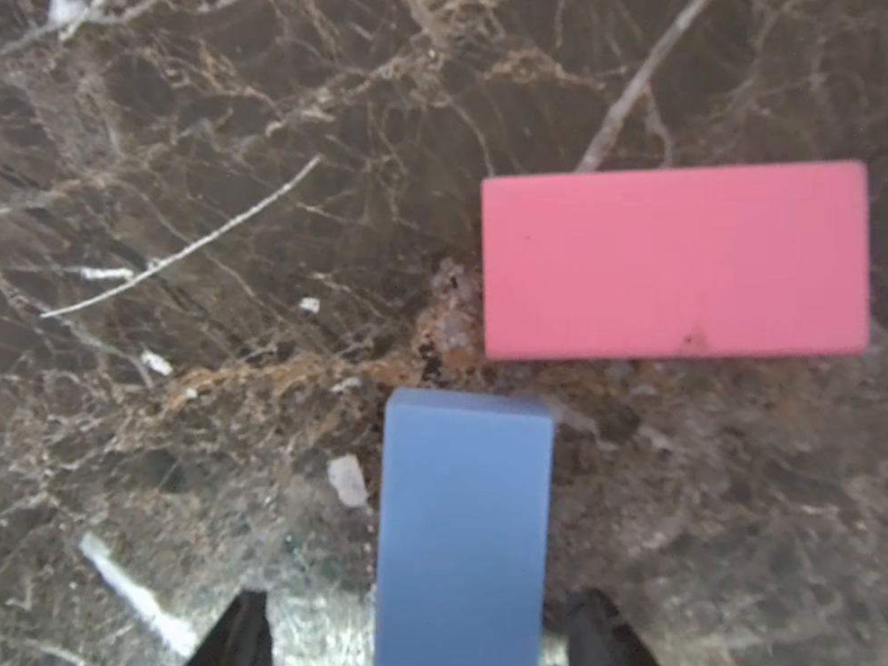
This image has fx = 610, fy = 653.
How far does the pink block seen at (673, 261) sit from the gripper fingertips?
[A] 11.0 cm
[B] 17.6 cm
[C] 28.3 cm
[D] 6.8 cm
D
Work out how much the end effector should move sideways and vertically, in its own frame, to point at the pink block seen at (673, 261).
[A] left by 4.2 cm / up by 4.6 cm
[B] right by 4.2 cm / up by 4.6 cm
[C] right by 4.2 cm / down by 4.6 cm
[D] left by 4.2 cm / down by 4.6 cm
B
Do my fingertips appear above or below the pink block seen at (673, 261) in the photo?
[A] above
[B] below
B
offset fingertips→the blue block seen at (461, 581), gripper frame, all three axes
Right by 0.7 cm / up by 0.0 cm / forward by 0.8 cm.
